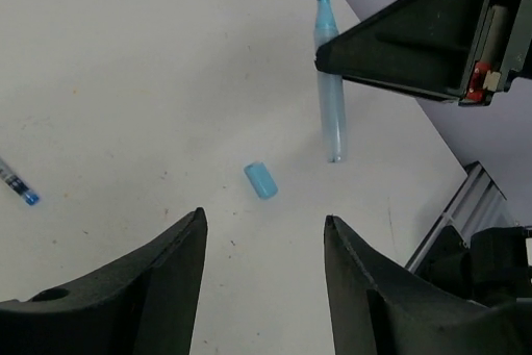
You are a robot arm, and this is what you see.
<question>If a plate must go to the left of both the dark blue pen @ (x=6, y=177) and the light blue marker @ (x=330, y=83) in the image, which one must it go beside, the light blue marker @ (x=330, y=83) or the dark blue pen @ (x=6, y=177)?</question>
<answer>the dark blue pen</answer>
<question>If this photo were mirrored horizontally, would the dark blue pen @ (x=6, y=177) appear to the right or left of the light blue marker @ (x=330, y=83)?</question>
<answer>right</answer>
